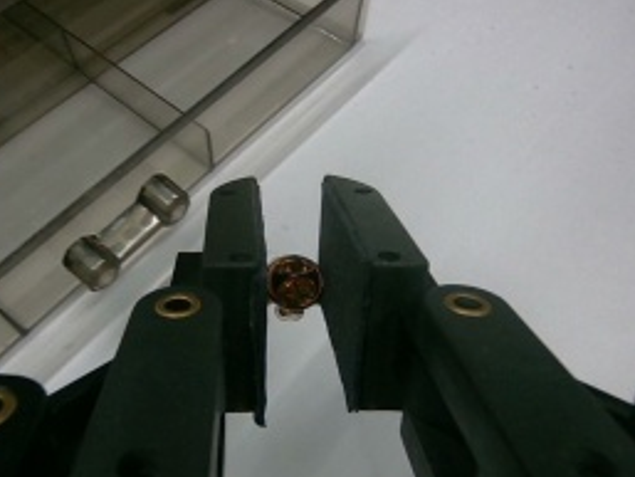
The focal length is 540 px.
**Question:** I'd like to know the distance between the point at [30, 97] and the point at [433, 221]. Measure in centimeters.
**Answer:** About 13.5 cm

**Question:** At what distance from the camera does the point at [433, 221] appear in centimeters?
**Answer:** About 15.9 cm

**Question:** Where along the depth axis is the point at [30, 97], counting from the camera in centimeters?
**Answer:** About 16.9 cm

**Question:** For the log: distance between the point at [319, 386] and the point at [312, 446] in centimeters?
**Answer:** About 1.4 cm

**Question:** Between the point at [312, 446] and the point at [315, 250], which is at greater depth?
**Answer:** The point at [315, 250]

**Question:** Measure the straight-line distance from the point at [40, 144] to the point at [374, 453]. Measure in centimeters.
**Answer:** About 13.8 cm

